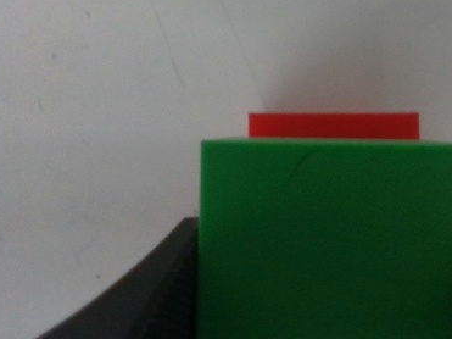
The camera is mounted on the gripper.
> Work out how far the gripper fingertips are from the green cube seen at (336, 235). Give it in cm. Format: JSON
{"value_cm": 1.4}
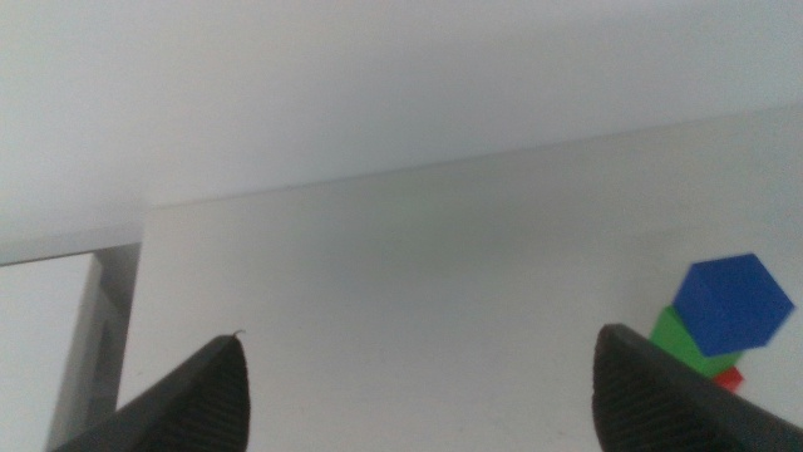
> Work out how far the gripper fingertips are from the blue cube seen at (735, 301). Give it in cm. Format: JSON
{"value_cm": 35.7}
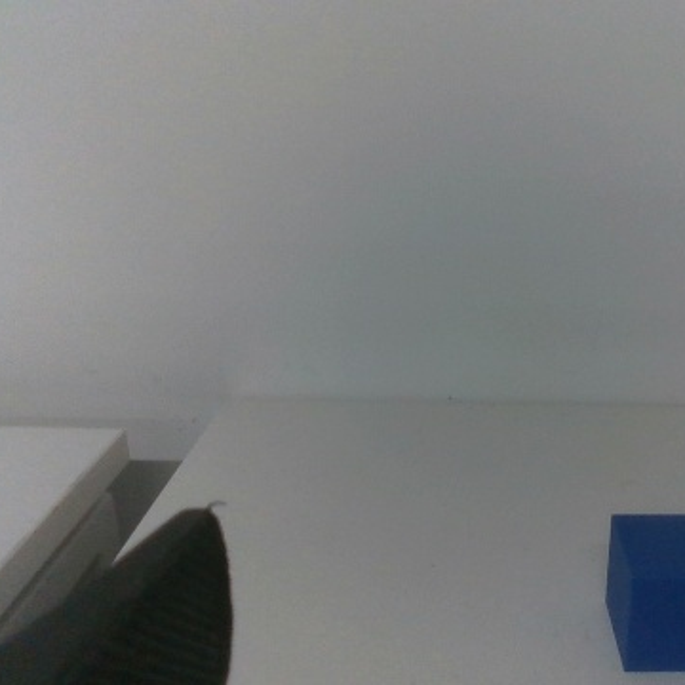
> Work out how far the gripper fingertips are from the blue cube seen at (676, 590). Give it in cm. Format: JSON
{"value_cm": 27.3}
